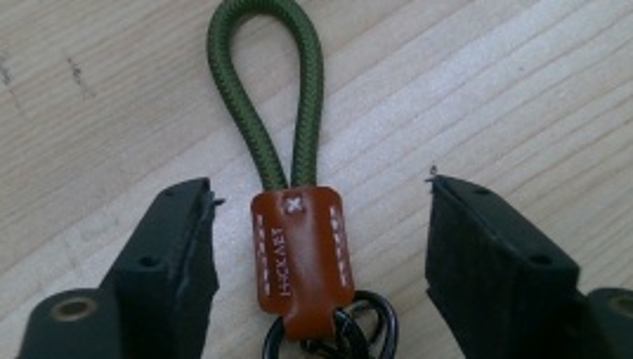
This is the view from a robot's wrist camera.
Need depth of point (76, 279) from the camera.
It's roughly 14.3 cm from the lens.
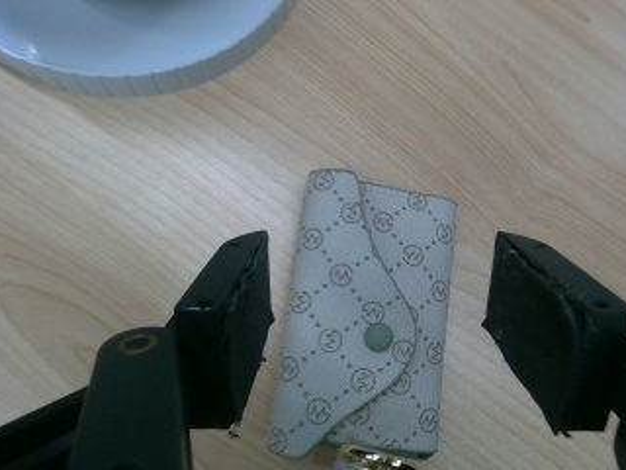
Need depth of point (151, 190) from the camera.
It's roughly 18.3 cm from the lens.
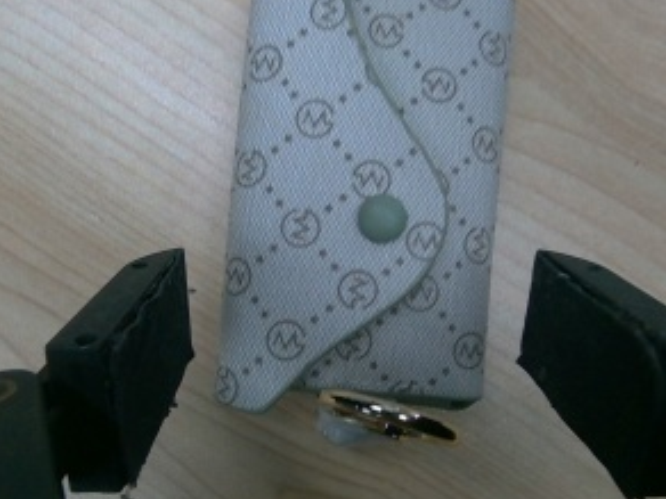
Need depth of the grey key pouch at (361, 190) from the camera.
It's roughly 10.8 cm from the lens.
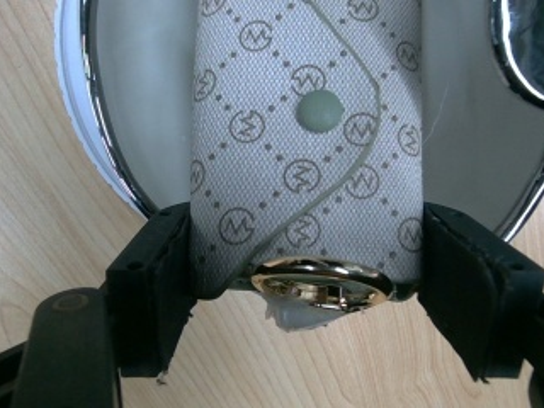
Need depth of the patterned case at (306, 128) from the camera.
It's roughly 8.3 cm from the lens.
